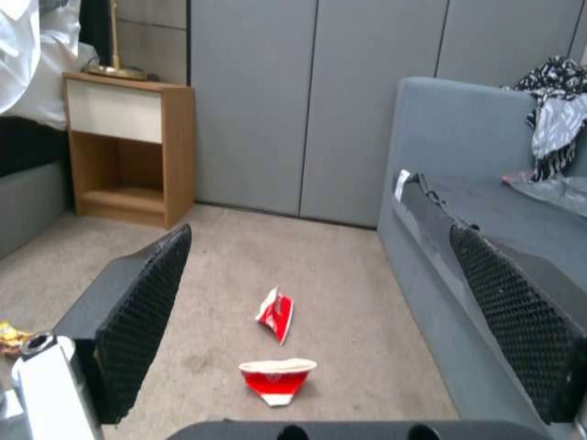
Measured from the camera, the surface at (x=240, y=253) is 1.214 metres away.
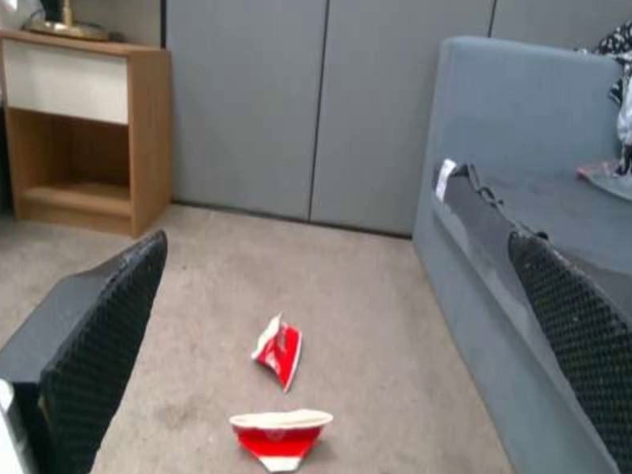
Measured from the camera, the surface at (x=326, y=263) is 1.352 metres away.
